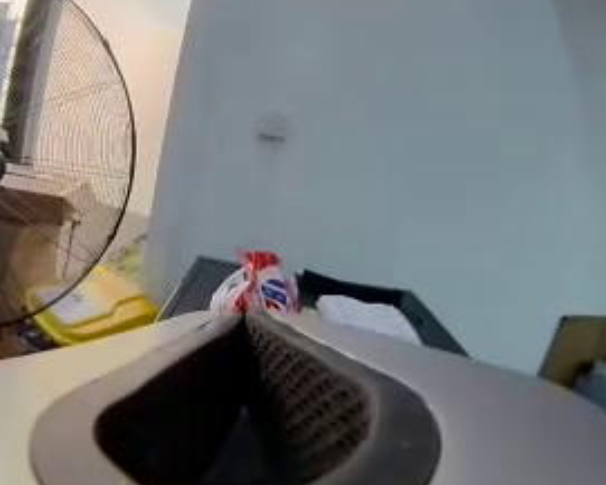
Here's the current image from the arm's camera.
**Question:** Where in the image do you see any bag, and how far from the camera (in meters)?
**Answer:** (x=256, y=287), 0.565 m

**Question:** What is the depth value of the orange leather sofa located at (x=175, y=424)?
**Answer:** orange leather sofa not visible

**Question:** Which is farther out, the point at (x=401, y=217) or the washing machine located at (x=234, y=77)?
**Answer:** not in view

